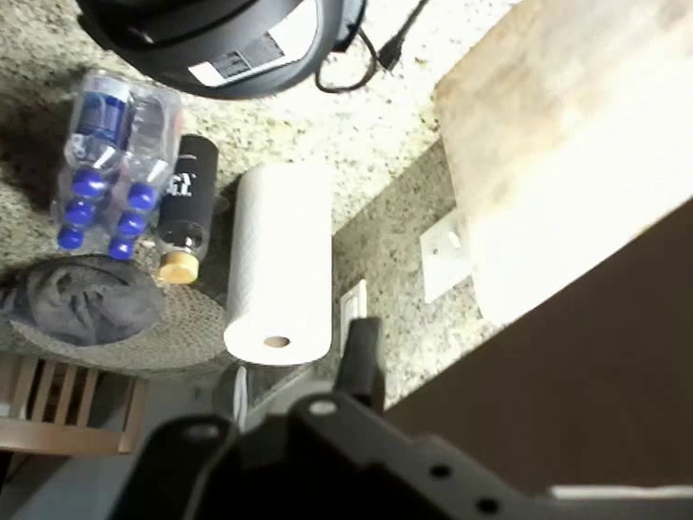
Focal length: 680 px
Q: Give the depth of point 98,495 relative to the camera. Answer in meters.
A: Roughly 2.252 meters.
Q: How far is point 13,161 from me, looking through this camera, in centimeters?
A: About 107.7 centimeters.
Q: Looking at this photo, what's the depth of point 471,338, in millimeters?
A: Somewhere near 864 millimeters.
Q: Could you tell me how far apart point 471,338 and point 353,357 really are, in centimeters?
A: The distance is about 75.1 centimeters.
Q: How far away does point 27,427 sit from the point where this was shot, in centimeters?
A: 163.7 centimeters or so.
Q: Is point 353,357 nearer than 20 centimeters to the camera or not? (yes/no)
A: yes
